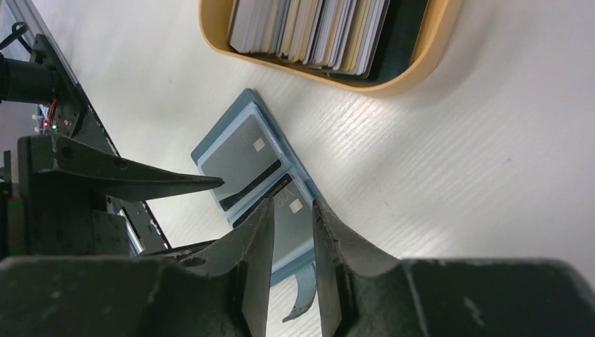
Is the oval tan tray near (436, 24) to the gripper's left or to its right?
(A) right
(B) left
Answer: A
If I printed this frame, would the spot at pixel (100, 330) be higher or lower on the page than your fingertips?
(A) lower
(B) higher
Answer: A
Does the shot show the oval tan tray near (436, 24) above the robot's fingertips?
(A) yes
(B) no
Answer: A
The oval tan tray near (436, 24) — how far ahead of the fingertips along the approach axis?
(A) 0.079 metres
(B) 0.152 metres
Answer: A
